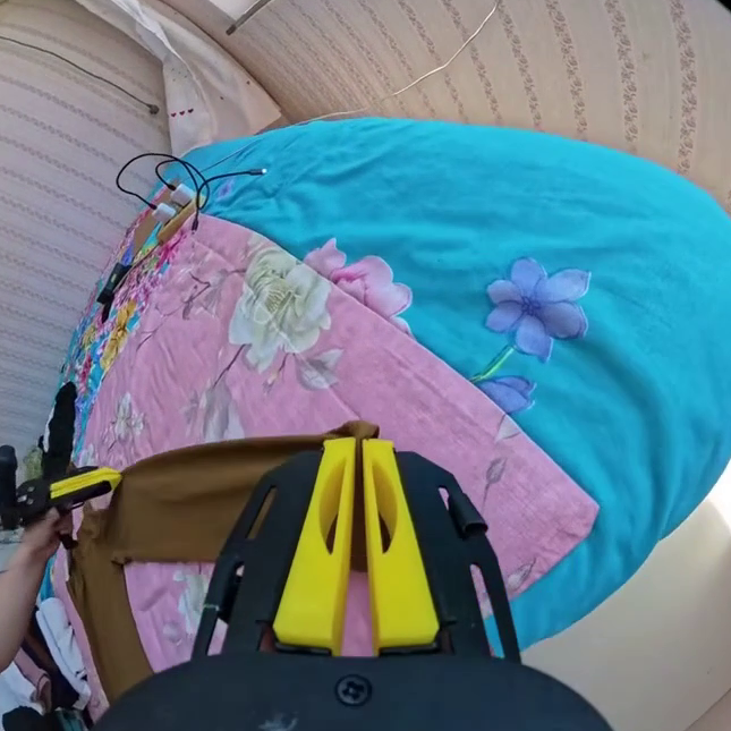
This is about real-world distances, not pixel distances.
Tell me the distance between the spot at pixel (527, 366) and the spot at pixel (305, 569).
about 20.2 centimeters
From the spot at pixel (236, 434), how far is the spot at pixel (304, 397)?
about 9.0 centimeters
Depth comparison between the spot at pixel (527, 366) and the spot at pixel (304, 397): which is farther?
the spot at pixel (304, 397)
